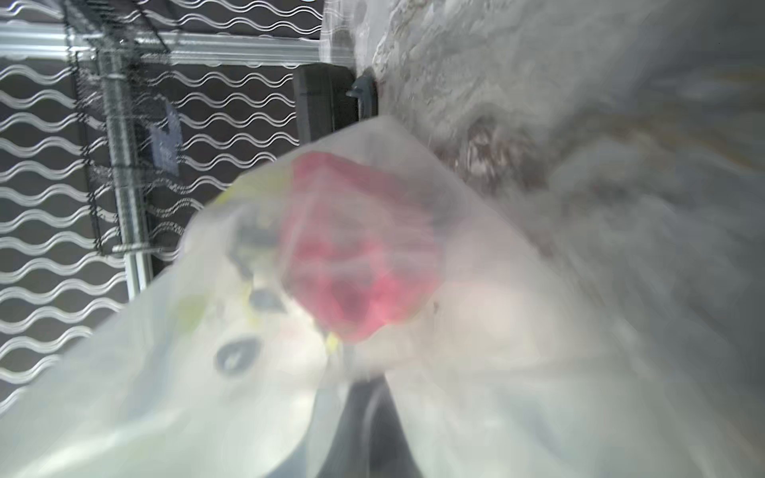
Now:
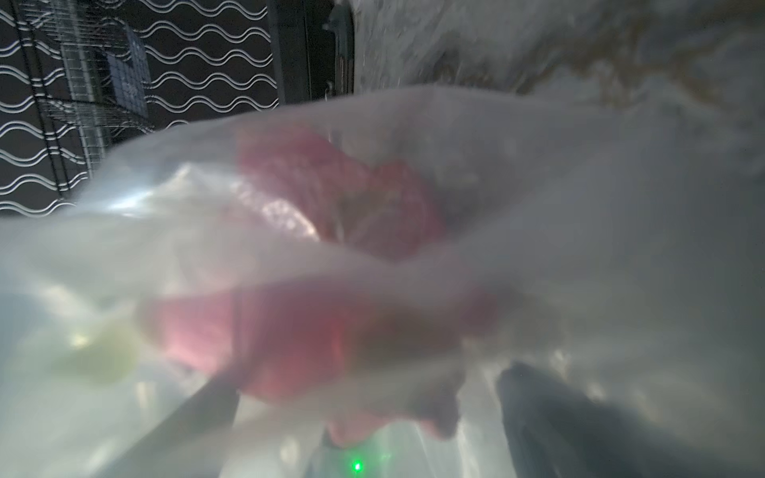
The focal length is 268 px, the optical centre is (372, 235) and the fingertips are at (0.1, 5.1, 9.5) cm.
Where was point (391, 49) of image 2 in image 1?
[420, 113]
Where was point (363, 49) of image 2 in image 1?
[389, 111]
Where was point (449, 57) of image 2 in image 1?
[485, 122]
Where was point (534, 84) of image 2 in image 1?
[576, 147]
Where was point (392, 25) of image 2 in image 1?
[421, 94]
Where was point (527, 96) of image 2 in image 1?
[570, 156]
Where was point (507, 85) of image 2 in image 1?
[549, 147]
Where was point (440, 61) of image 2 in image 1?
[474, 125]
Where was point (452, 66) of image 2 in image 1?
[488, 130]
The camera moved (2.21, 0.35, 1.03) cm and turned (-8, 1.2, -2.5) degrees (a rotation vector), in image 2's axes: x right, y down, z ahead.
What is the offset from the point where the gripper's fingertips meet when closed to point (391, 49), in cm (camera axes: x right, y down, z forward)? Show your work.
Match in image 1: (420, 113)
Lens distortion: small
Without the rotation = (420, 113) rotated by (8, -1.2, 2.5) degrees = (424, 67)
Disparity in x = 424 − 391 = 33 px
Pixels from centre = 424 − 372 = 52 px
Depth = (focal length × move right − pixels from centre × move ahead) / disparity = (268 × 2.21 − 52 × 1.03) / 33 = (592.28 − 53.56) / 33 = 538.72 / 33 = 16.3 cm
Right of the camera ≈ 1.1 cm
Down from the camera ≈ -10.6 cm
From the fingertips = (right, down, depth) − fingertips = (1.1, -10.6, 16.3) − (0.1, 5.1, 9.5) = (1.0, -15.7, 6.8) cm
Would the fingertips close on that exact spot? no
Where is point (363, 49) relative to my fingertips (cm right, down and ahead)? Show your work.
Match in image 1: (389, 111)
Lens distortion: small
Without the rotation = (389, 111) rotated by (8, -1.2, 2.5) degrees = (391, 63)
Disparity in x = 391 − 363 = 28 px
Pixels from centre = 391 − 372 = 19 px
Depth = (focal length × move right − pixels from centre × move ahead) / disparity = (268 × 2.21 − 19 × 1.03) / 28 = (592.28 − 19.57) / 28 = 572.71 / 28 = 20.5 cm
Right of the camera ≈ -0.7 cm
Down from the camera ≈ -13.3 cm
From the fingertips = (right, down, depth) − fingertips = (-0.7, -13.3, 20.5) − (0.1, 5.1, 9.5) = (-0.8, -18.4, 11.0) cm
Would the fingertips close on that exact spot? no
